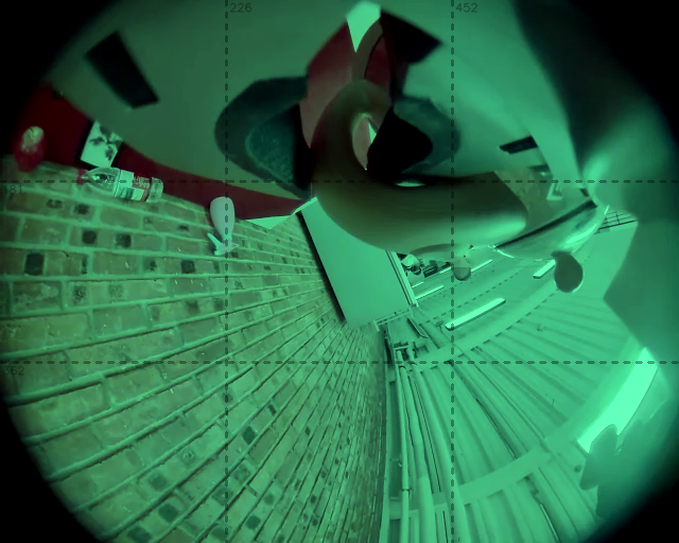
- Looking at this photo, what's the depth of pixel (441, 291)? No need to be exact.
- 3.9 metres
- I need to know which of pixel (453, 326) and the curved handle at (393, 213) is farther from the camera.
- pixel (453, 326)
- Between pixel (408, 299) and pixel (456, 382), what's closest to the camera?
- pixel (408, 299)
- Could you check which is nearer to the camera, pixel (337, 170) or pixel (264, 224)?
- pixel (337, 170)
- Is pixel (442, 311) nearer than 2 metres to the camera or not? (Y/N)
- N
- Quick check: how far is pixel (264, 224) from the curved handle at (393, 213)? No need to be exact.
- 0.8 metres
